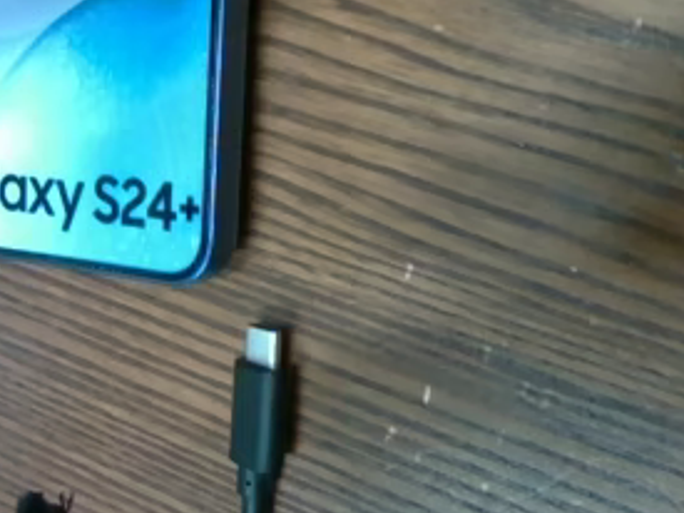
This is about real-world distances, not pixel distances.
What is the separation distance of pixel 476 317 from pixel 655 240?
0.113 ft

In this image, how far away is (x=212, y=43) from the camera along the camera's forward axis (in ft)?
0.49

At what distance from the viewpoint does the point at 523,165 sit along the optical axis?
0.447 ft

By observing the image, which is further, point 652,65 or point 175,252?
point 175,252

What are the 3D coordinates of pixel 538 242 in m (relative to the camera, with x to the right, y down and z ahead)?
(0.034, -0.002, 0.136)

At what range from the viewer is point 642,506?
132 mm

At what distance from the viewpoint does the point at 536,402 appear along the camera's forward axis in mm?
139

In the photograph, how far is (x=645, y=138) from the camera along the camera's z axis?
0.13 m

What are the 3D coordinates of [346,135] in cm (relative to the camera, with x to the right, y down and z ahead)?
(0.2, -2.2, 15.1)

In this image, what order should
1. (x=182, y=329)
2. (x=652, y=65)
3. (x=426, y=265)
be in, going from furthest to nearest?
1. (x=182, y=329)
2. (x=426, y=265)
3. (x=652, y=65)

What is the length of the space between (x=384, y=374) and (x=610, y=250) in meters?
0.05

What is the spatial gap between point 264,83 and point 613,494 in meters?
0.10

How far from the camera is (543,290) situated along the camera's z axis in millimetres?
137

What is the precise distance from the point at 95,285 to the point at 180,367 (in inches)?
1.01

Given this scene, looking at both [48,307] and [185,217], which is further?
[48,307]

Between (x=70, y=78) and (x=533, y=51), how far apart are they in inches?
3.37

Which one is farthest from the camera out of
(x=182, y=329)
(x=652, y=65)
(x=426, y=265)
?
(x=182, y=329)

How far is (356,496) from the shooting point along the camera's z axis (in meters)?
0.16

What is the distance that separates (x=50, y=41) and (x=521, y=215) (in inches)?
3.67

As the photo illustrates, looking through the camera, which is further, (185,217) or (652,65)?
(185,217)

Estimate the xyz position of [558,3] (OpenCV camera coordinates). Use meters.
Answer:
(0.036, -0.042, 0.131)

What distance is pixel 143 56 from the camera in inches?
6.08

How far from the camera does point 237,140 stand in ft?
0.51
